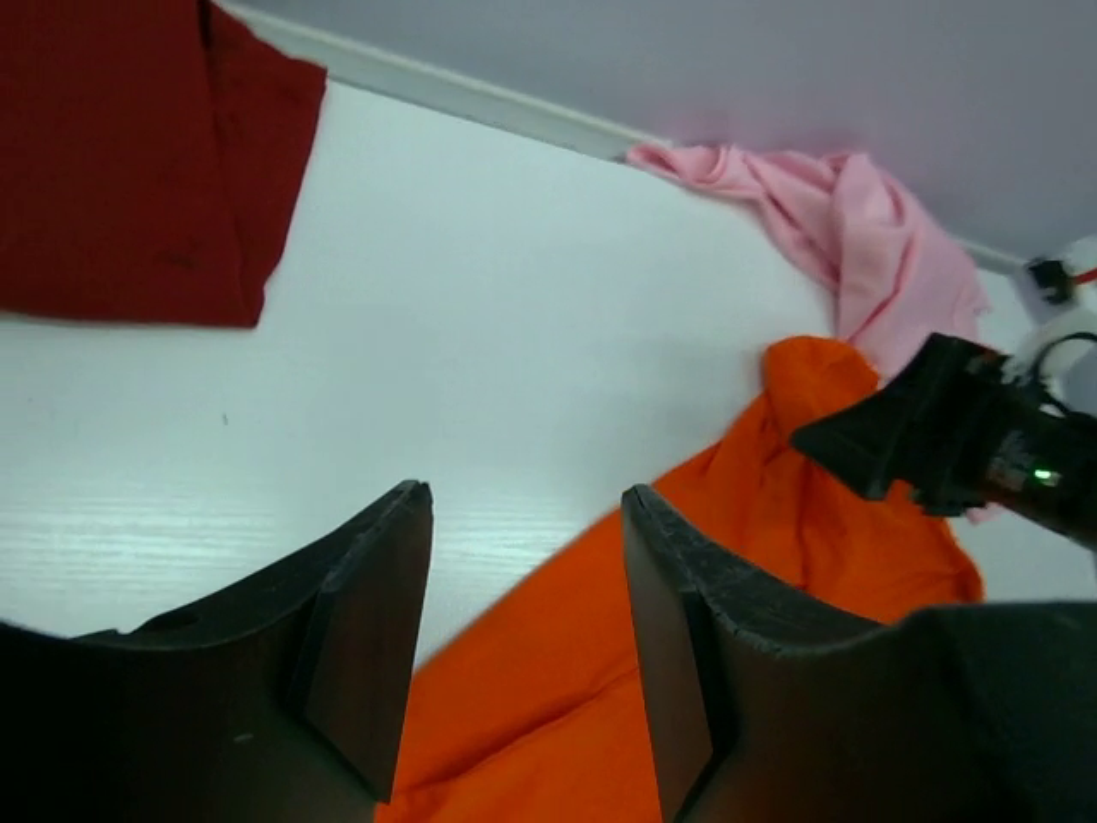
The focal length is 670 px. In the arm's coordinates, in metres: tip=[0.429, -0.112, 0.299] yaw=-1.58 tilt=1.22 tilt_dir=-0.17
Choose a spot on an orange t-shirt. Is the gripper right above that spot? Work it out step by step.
Orange t-shirt: pixel (527, 727)
Spot straight below the gripper: (351, 576)
Offset right in the image ≈ 0.113 m
Offset up in the image ≈ -0.089 m
Image right, in the arm's axes = (cos(yaw), sin(yaw)) = (cos(-1.58), sin(-1.58)) = (-0.009, -1.000)
Image up, in the arm's axes = (-sin(yaw), cos(yaw)) = (1.000, -0.009)
Move = offset right · image right + offset up · image up = 0.113 · (-0.009, -1.000) + (-0.089) · (1.000, -0.009) = (-0.090, -0.112) m
Target = tip + move = (0.429, -0.112) + (-0.090, -0.112) = (0.339, -0.224) m
Length of the move = √((-0.090)² + (-0.112)²) = 0.144 m
Lined up (within 0.02 m)? 0.144 ≥ 0.02, so no
